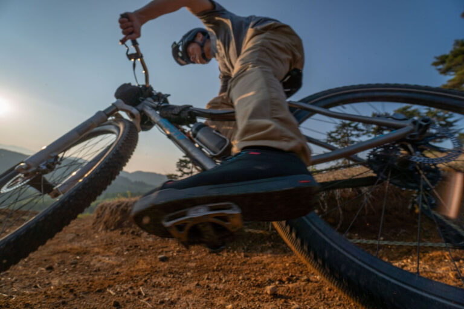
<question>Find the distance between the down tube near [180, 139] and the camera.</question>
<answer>About 90.3 cm from the camera.</answer>
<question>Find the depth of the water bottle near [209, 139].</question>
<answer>Looks like 86.4 cm.</answer>
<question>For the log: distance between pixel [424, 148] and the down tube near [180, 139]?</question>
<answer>Close to 90.6 cm.</answer>
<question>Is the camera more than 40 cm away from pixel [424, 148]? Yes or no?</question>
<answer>yes</answer>
